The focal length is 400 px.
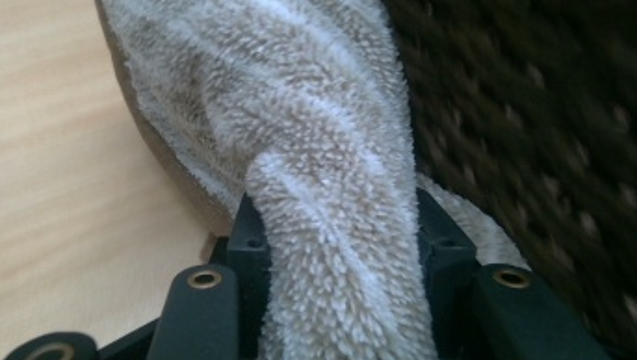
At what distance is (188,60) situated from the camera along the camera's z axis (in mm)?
89

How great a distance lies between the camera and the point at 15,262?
0.122m

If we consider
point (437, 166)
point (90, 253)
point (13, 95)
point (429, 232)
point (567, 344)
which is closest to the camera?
point (567, 344)

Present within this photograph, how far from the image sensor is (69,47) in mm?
176

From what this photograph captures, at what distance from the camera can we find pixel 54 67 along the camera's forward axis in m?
0.168

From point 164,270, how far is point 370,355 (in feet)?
0.284

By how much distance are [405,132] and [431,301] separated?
0.037 metres

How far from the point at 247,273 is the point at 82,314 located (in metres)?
0.078

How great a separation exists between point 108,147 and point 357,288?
4.86 inches

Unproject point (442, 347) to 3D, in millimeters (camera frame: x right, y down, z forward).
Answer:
(24, 32, 78)

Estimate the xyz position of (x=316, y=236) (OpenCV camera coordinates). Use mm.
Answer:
(0, 10, 74)

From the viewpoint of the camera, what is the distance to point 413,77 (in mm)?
96

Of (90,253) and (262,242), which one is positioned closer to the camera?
(262,242)

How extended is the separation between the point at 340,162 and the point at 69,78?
0.146 m

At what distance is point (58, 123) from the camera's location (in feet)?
0.501

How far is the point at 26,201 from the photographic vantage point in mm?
133

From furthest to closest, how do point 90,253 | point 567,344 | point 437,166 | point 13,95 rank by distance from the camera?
point 13,95, point 90,253, point 437,166, point 567,344

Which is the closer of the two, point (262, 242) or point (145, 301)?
point (262, 242)

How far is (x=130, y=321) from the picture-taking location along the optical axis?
0.388 feet

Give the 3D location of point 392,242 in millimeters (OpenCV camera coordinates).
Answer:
(14, 12, 76)

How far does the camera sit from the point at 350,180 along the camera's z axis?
0.079m

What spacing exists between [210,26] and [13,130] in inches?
4.47
